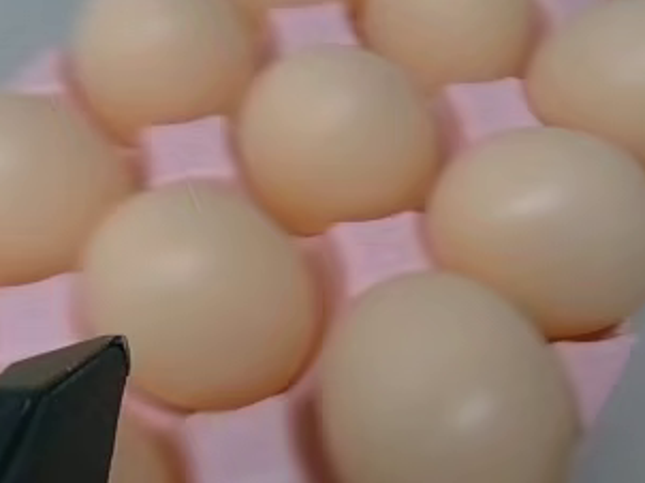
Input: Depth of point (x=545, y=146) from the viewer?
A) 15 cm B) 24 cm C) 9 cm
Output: A
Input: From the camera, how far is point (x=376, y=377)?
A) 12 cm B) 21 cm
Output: A
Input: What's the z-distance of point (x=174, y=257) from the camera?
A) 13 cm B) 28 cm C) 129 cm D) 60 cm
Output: A
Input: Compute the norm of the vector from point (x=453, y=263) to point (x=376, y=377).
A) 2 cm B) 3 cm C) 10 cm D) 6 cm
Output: B
